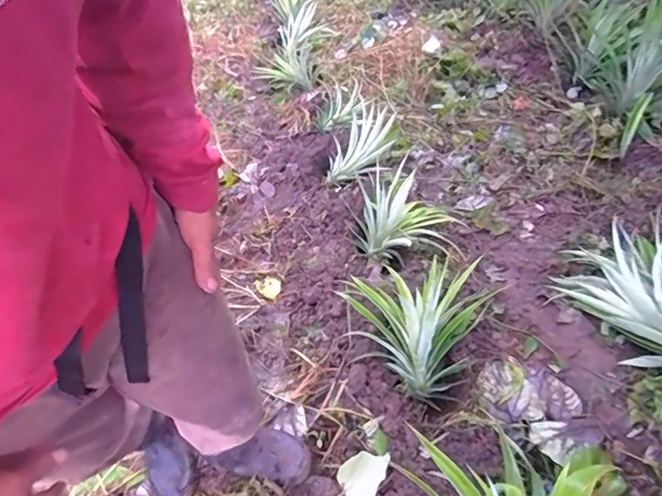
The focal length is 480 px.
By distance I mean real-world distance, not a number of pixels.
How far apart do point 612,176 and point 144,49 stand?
1.57 metres

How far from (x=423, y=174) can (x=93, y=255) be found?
149.3cm

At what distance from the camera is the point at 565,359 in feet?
3.76

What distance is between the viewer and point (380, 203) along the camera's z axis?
1.53m

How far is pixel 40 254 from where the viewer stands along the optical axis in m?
0.31

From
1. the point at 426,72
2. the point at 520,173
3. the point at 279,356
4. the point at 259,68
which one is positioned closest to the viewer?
the point at 279,356

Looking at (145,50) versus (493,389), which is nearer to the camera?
(145,50)

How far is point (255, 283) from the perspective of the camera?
147.3cm

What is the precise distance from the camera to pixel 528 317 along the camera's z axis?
48.64 inches

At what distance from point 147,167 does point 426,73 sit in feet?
6.33

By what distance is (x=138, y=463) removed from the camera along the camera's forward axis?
115.3 cm

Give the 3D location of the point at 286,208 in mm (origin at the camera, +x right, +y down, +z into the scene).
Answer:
(-162, -146, 1781)

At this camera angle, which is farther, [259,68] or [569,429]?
[259,68]

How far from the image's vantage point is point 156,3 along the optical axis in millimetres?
383

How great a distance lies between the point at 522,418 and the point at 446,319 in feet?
0.94

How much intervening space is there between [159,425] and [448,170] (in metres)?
1.25

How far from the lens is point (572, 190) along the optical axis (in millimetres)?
1486

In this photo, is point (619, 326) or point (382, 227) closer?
point (619, 326)

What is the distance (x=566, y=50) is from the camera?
2017mm

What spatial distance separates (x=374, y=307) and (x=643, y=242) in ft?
2.41

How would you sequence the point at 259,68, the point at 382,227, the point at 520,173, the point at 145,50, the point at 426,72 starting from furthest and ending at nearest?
the point at 259,68, the point at 426,72, the point at 520,173, the point at 382,227, the point at 145,50

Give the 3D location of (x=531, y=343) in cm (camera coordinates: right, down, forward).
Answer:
(48.8, 23.4, 117.1)

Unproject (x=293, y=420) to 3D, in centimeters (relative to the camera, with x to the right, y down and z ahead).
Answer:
(-8.8, 40.8, 115.5)
